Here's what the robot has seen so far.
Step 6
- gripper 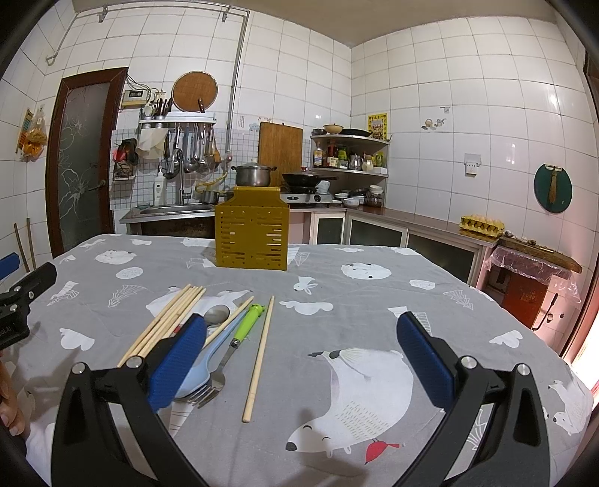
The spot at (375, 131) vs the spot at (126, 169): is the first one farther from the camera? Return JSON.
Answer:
{"estimate": true}
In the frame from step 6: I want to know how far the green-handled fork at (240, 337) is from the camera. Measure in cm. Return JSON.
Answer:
{"estimate_cm": 25.1}
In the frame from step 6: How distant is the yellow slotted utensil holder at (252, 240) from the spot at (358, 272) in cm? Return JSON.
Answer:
{"estimate_cm": 23.3}
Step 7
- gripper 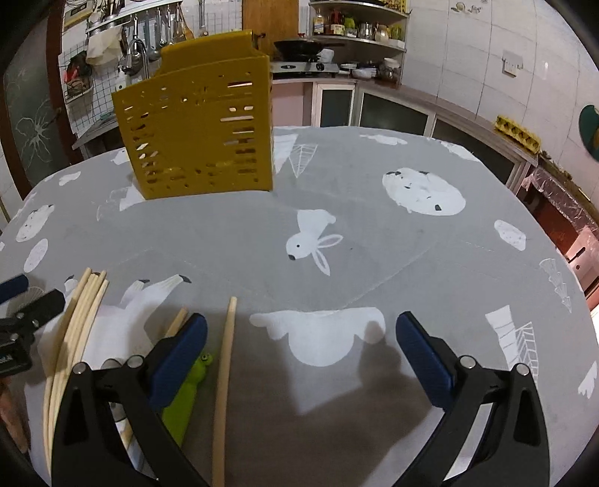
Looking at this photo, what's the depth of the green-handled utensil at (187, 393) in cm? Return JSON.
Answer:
{"estimate_cm": 9.0}
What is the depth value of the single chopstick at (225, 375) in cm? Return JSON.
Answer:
{"estimate_cm": 10.4}
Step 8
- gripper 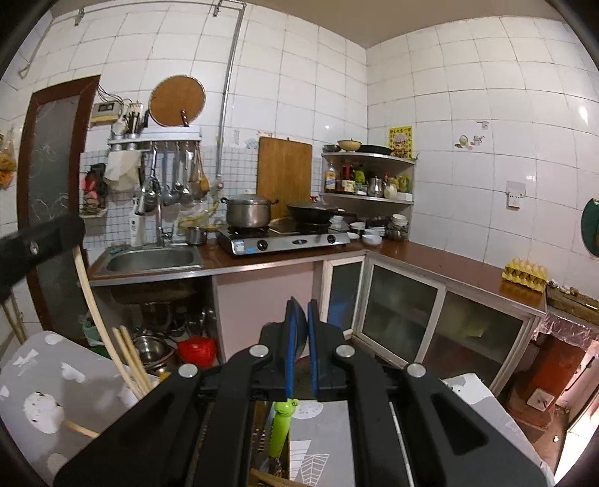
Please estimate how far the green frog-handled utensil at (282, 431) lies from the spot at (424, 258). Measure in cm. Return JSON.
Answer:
{"estimate_cm": 132.3}
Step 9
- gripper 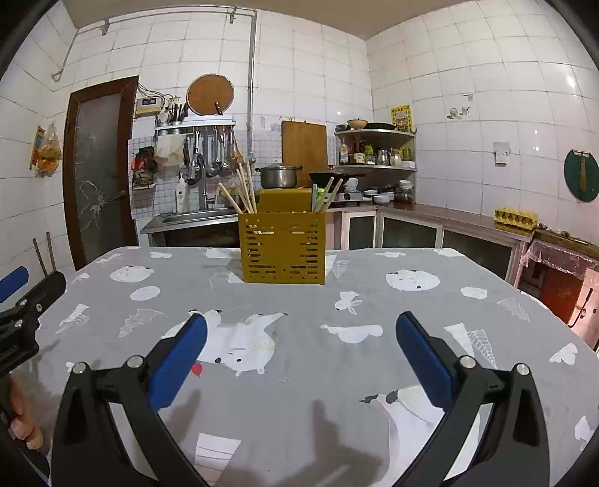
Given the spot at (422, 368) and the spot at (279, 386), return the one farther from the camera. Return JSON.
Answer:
{"estimate": "spot at (279, 386)"}
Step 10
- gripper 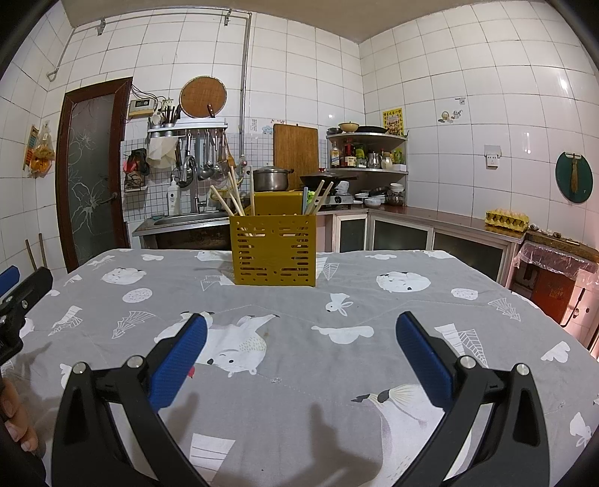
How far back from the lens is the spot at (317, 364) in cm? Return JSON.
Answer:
{"estimate_cm": 22.4}
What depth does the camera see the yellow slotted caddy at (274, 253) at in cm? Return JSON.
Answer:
{"estimate_cm": 40.6}
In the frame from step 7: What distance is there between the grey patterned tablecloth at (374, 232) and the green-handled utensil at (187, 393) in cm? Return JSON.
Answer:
{"estimate_cm": 17.4}
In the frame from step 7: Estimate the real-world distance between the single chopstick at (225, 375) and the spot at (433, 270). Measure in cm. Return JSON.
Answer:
{"estimate_cm": 16.1}
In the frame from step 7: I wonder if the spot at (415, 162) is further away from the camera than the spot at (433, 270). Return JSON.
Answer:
{"estimate": true}
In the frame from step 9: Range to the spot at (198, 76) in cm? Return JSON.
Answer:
{"estimate_cm": 130.1}
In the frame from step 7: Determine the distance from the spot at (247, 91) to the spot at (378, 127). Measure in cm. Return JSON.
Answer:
{"estimate_cm": 132.7}
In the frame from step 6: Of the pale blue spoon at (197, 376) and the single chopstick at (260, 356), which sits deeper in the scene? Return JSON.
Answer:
{"estimate": "single chopstick"}
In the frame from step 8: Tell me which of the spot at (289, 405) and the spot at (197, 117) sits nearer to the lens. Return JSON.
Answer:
{"estimate": "spot at (289, 405)"}
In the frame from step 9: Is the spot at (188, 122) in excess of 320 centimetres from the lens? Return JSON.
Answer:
{"estimate": false}
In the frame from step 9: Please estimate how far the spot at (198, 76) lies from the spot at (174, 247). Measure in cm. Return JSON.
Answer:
{"estimate_cm": 154.0}
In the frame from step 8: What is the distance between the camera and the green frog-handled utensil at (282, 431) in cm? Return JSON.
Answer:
{"estimate_cm": 16.1}
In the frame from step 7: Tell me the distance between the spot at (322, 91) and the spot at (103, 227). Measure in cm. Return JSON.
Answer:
{"estimate_cm": 127.1}
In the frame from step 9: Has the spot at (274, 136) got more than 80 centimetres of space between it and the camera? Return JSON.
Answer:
{"estimate": true}
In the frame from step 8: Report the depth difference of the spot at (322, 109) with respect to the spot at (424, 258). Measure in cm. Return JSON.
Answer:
{"estimate_cm": 41.7}
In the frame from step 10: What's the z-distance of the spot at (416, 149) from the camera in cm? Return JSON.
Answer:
{"estimate_cm": 174.4}
